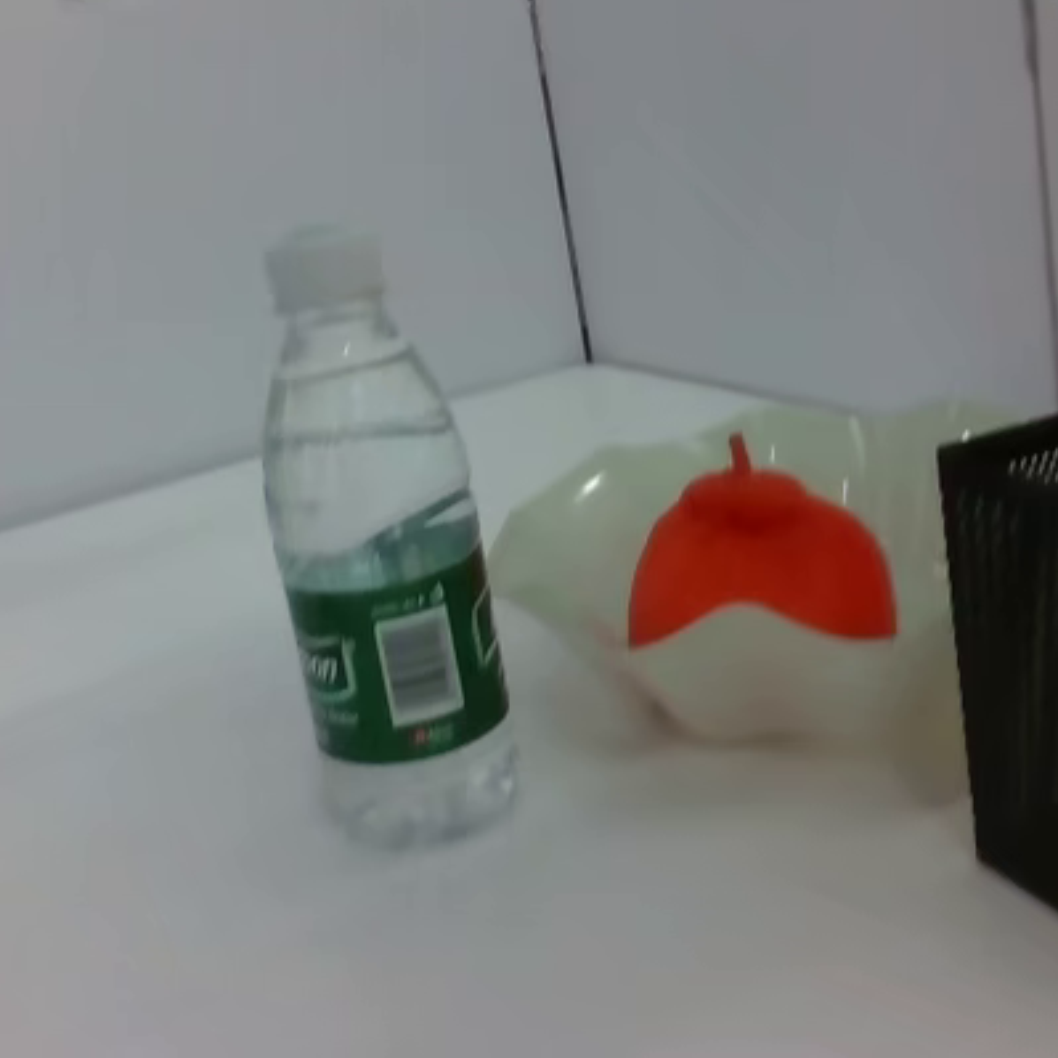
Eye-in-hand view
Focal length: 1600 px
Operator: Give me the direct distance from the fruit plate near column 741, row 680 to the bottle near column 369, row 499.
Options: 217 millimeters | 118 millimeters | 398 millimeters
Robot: 118 millimeters
